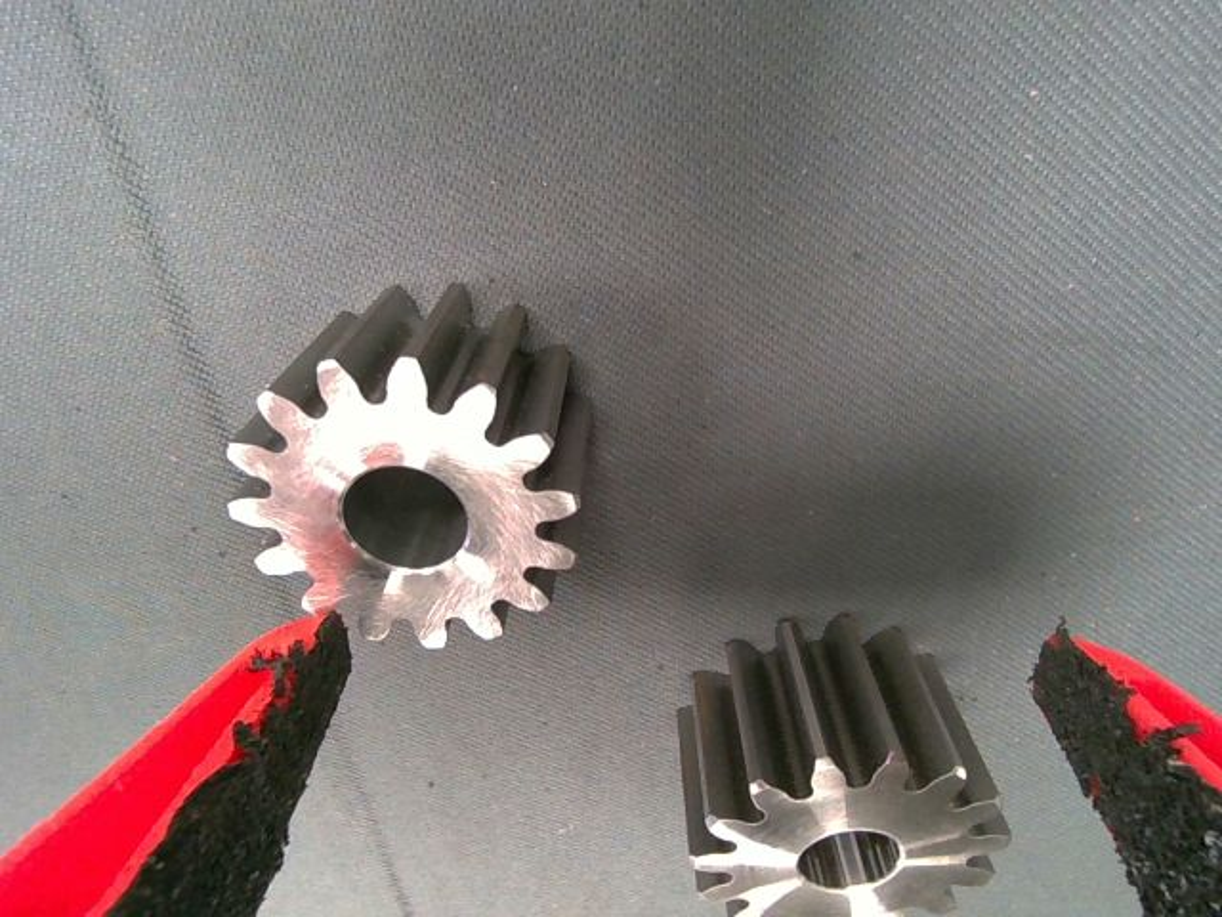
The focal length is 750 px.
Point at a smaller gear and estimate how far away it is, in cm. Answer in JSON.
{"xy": [844, 795], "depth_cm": 10.0}
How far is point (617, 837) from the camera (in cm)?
15.5
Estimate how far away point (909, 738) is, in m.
0.105
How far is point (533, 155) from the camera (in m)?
0.089
